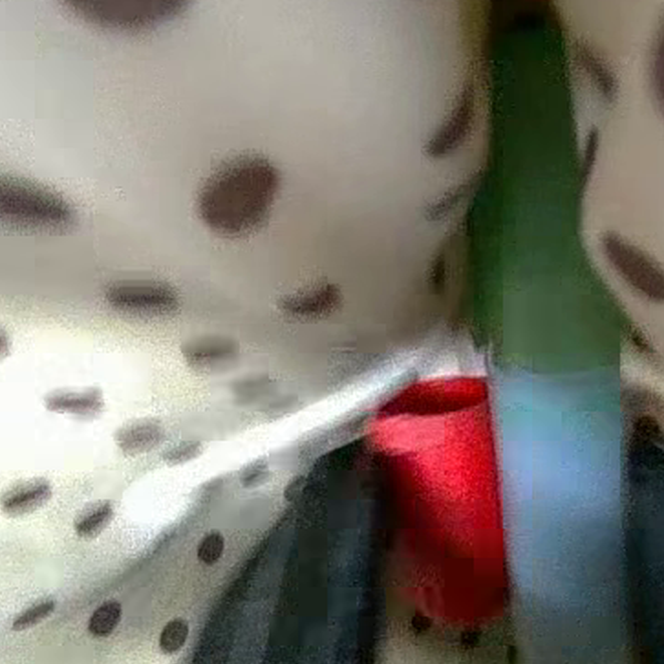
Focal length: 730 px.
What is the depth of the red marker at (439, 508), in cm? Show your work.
Physical size ≈ 3.3 cm
Opposite edges: (423, 380), (454, 623)
Size in pixels = √((454 − 423)² + (623 − 380)²) = 245 px
Depth = focal length × physical size / size in pixels = 730 × 3.3 / 245 = 9.8 cm
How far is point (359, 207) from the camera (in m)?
0.062
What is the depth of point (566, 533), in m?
0.085
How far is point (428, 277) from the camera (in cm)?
7.7
